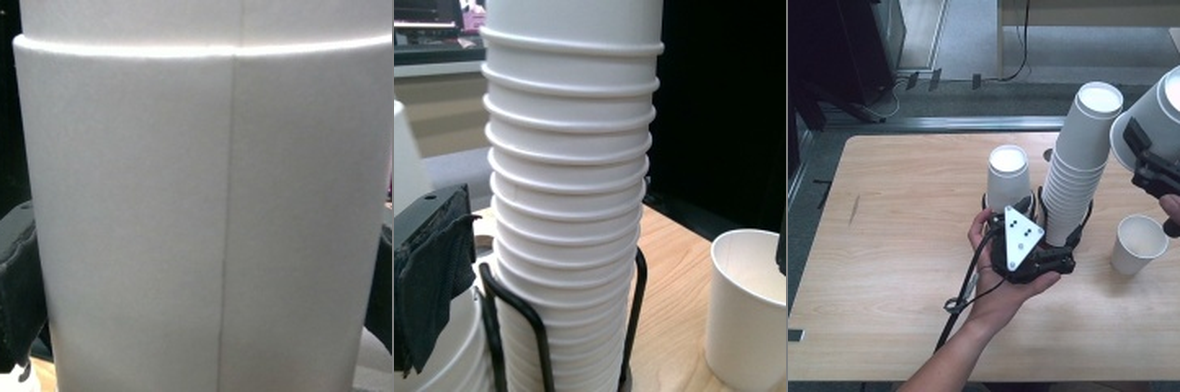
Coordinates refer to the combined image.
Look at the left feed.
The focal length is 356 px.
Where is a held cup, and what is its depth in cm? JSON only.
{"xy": [214, 213], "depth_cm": 4.8}
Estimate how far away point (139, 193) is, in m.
0.048
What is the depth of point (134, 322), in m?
0.056
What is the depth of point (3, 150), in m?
1.475
